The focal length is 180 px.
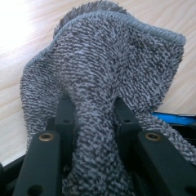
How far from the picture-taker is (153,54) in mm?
104

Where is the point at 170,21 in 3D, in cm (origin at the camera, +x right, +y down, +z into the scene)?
(9.2, -9.9, 24.4)

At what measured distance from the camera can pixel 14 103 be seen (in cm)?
13.3

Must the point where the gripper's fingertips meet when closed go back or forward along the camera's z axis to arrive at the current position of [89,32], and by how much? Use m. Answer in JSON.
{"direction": "back", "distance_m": 0.023}

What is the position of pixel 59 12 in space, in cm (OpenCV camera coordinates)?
(-4.6, -10.1, 20.5)

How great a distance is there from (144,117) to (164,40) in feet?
0.142

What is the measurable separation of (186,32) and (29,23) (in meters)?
0.193

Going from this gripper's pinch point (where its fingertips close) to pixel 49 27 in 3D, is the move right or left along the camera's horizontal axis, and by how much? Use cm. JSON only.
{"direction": "left", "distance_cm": 4.6}

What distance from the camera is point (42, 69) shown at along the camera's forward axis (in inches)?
4.16

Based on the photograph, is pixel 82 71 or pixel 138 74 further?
pixel 138 74

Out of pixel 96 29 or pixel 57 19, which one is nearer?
pixel 96 29

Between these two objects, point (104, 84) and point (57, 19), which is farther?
point (57, 19)

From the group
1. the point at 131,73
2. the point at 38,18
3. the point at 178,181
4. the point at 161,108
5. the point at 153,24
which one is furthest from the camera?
the point at 153,24

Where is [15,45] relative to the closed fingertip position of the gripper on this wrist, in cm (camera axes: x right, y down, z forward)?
(-7.4, -5.9, 5.1)

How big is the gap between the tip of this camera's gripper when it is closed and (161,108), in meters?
0.081

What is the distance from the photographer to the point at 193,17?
262mm

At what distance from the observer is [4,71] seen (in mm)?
146

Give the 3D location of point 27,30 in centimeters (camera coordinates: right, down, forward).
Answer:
(-7.5, -7.1, 17.8)

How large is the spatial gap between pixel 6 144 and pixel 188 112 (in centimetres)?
15.5

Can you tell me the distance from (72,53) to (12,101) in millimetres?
76

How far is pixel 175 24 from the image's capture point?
244mm

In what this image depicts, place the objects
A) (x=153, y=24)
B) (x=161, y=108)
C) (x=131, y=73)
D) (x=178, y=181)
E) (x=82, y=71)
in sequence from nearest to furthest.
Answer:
1. (x=178, y=181)
2. (x=82, y=71)
3. (x=131, y=73)
4. (x=161, y=108)
5. (x=153, y=24)

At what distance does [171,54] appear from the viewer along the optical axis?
10.4 cm

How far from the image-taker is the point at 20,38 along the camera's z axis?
170 mm

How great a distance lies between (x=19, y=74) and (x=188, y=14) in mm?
245

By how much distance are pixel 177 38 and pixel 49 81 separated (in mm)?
75

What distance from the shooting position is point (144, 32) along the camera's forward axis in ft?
0.334
